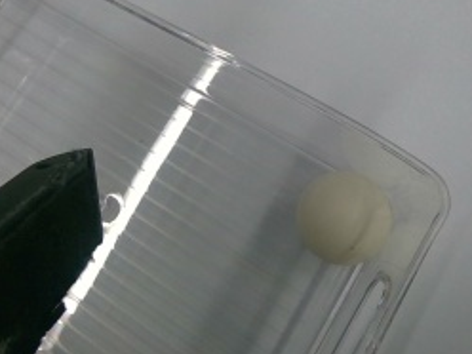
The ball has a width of 1.5 inches.
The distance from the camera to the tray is 9.1 inches.
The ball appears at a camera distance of 6.5 inches.
